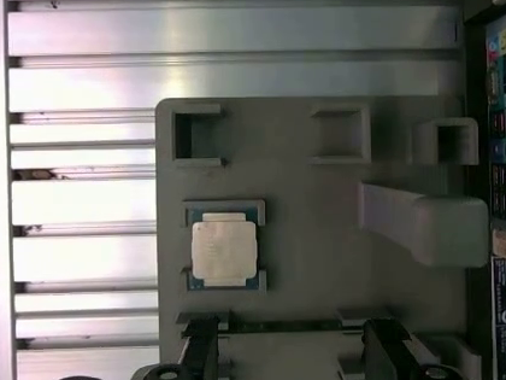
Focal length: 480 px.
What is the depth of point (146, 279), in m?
0.334
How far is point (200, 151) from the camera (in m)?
0.329
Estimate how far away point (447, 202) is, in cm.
19.8
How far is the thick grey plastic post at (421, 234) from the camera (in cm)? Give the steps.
Physical size ≈ 2.8 cm
Endpoints: (417, 261), (427, 196)
Size in the image = √((427 − 417)² + (261 − 196)²) = 66 px
Depth = focal length × physical size ÷ size in the image = 480 × 2.8 ÷ 66 = 20.4 cm
